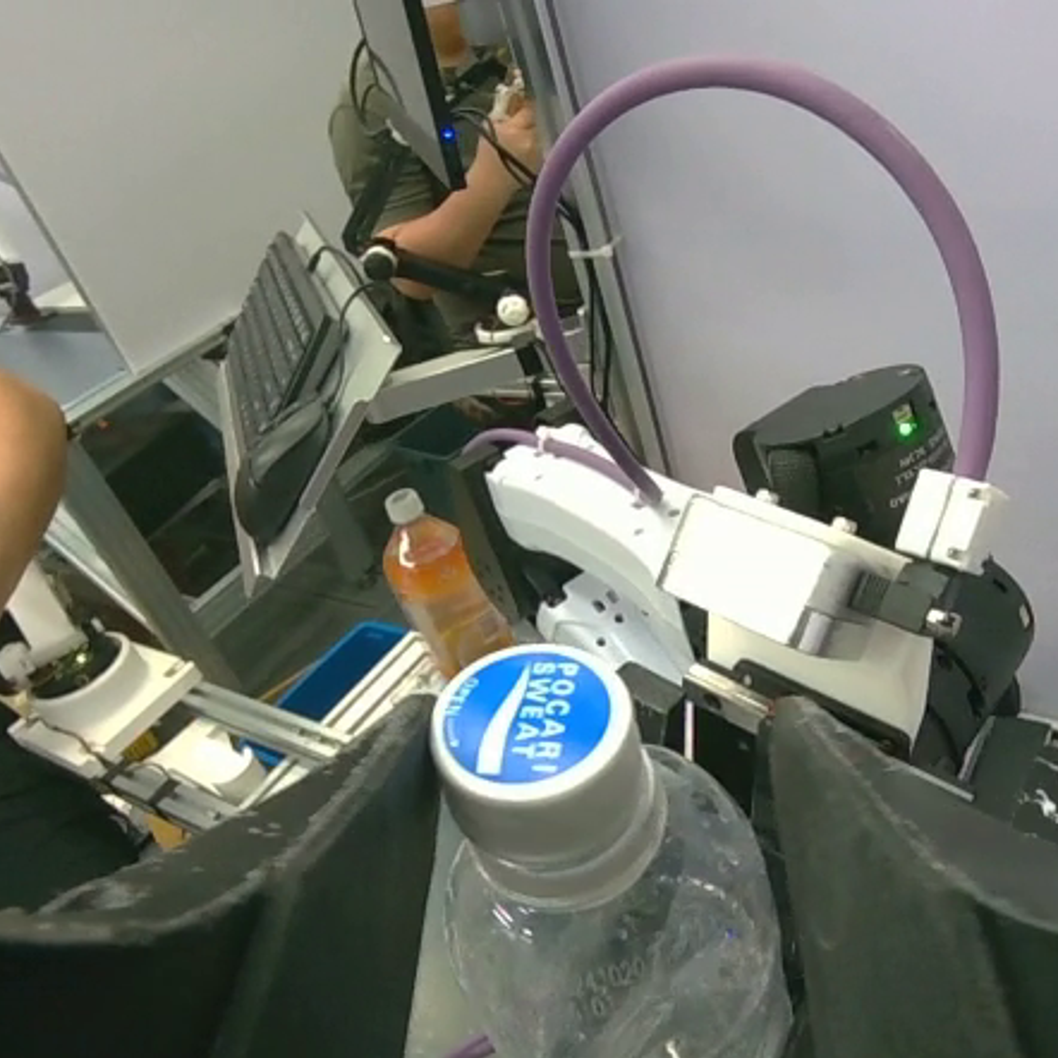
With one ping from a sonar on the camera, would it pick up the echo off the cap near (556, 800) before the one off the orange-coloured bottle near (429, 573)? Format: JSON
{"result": "yes"}
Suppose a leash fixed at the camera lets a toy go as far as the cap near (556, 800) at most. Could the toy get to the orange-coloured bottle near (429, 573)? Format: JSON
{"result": "no"}
